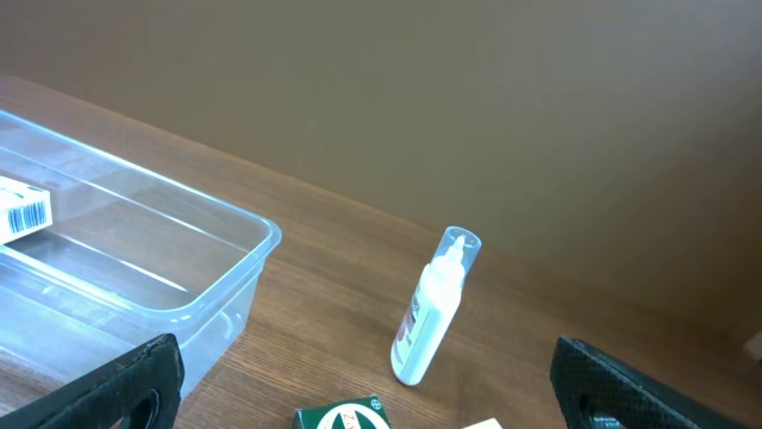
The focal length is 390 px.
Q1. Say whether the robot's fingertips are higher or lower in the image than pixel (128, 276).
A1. lower

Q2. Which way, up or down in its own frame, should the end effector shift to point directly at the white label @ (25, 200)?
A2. down

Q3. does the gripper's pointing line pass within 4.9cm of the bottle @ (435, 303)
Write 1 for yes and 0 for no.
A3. 0

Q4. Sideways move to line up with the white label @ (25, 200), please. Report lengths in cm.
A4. left 28.9

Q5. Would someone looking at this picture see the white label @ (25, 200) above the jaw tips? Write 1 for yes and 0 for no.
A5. 1

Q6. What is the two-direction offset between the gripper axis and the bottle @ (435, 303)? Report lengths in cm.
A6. right 4.3; down 11.4

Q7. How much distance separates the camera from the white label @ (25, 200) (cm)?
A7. 31.3

